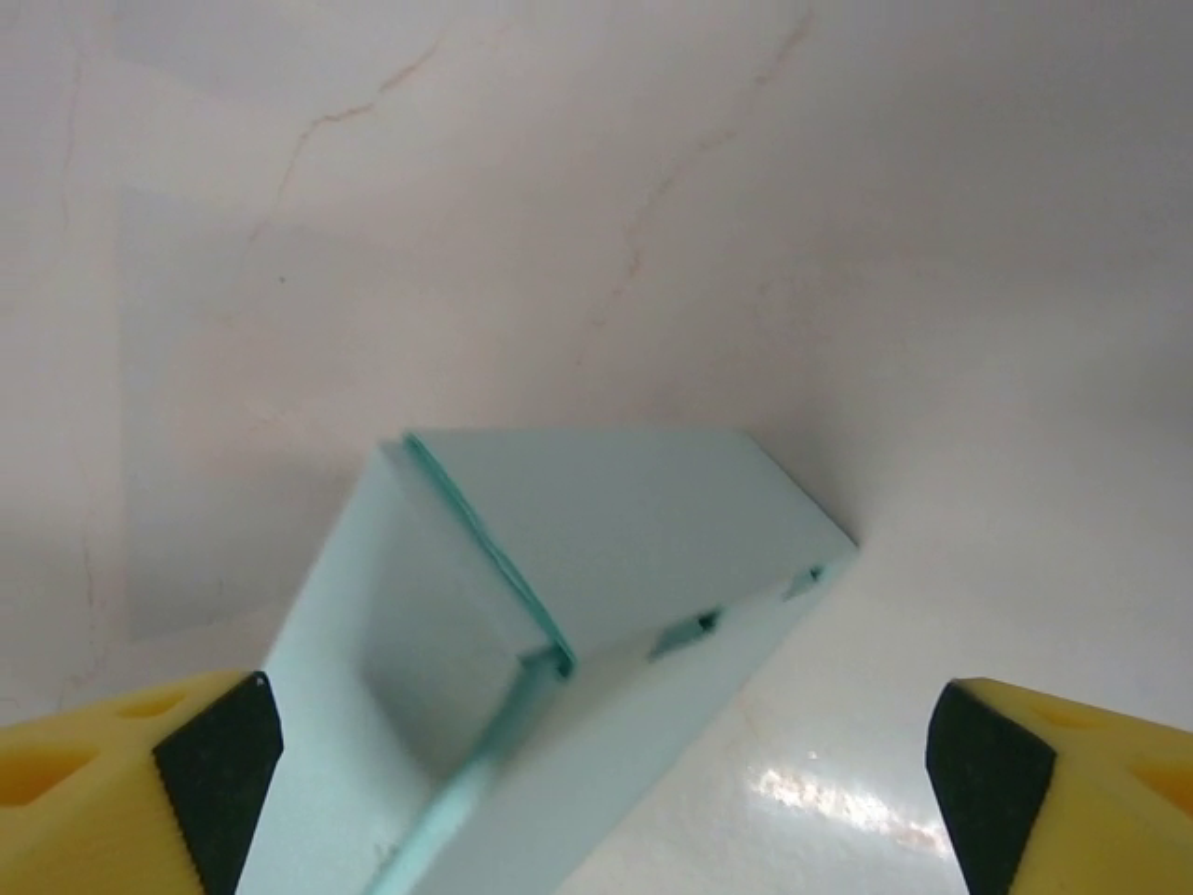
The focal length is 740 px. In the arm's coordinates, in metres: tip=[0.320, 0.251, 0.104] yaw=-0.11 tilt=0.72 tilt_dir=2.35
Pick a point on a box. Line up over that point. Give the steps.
Box: pixel (617, 541)
Spot straight below the gripper: (760, 618)
Gap right in the picture ≈ -0.007 m
Gap up in the picture ≈ 0.018 m
Picture right, in the arm's axes = (cos(yaw), sin(yaw)) = (cos(-0.11), sin(-0.11)) = (0.994, -0.110)
Picture up, in the arm's axes = (-sin(yaw), cos(yaw)) = (0.110, 0.994)
Move = gap right · picture right + gap up · picture up = -0.007 · (0.994, -0.110) + 0.018 · (0.110, 0.994) = (-0.005, 0.019) m
Target = tip + move = (0.320, 0.251) + (-0.005, 0.019) = (0.315, 0.270) m
Distance to move = √((-0.005)² + 0.019²) = 0.01965 m
Lined up already (within 0.02 m)? 0.01965 < 0.02, so yes
